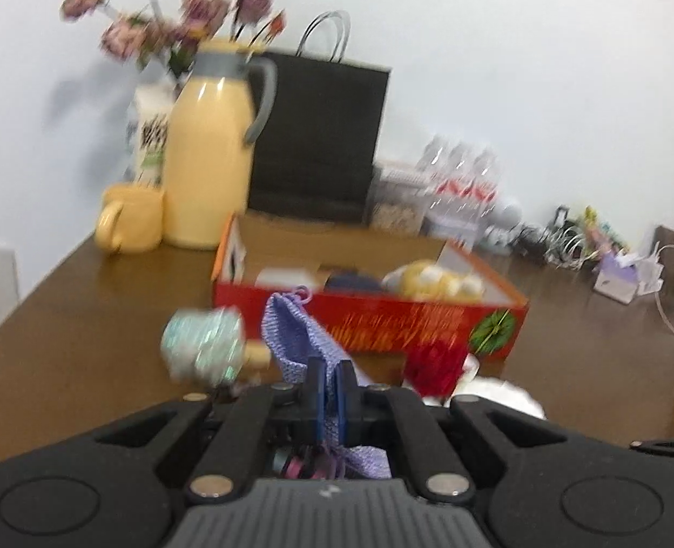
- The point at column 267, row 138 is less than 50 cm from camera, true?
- No.
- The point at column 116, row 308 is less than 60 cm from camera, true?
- Yes.
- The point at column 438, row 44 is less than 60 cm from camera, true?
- No.
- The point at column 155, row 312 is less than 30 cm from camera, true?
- No.
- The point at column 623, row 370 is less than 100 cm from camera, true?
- Yes.
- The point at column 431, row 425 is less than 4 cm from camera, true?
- No.
